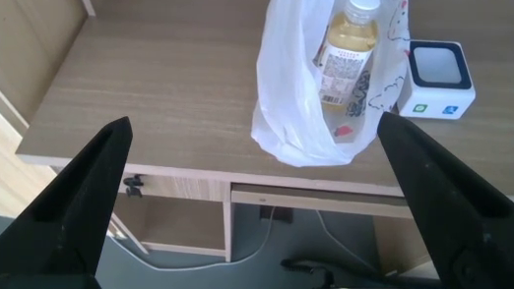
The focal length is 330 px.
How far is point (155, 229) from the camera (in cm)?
97.6
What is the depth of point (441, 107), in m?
0.474
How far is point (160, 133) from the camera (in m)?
0.474
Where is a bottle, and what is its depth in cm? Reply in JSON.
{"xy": [349, 50], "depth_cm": 40.8}
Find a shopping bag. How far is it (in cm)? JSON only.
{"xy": [288, 103], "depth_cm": 37.1}
